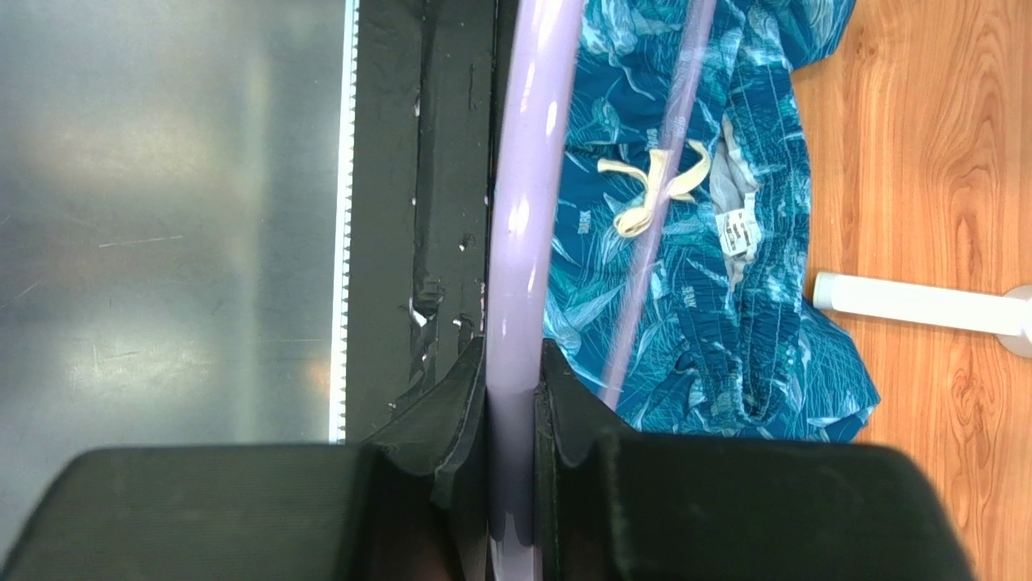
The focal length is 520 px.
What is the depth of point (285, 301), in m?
0.44
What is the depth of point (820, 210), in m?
0.43
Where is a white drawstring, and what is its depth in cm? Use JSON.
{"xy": [632, 220], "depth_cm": 37.3}
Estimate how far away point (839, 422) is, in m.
0.40
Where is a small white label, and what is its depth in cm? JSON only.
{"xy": [736, 223], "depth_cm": 40.3}
